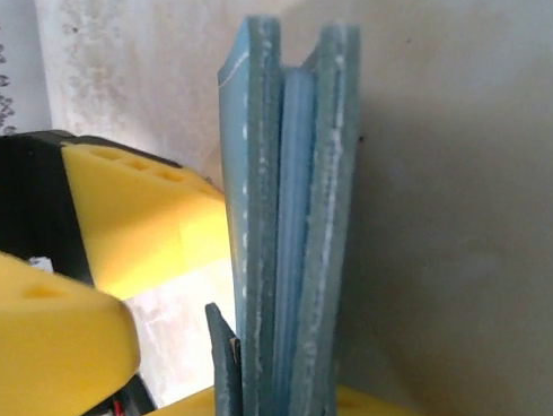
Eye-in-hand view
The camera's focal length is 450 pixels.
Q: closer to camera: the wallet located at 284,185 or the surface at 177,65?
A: the wallet located at 284,185
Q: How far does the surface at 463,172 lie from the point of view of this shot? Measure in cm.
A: 7 cm
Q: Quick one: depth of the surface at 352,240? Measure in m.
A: 0.09 m
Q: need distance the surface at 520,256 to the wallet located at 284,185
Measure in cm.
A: 4 cm
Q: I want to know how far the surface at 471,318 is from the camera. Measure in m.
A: 0.07 m
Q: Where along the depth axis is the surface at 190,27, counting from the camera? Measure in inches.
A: 6 in
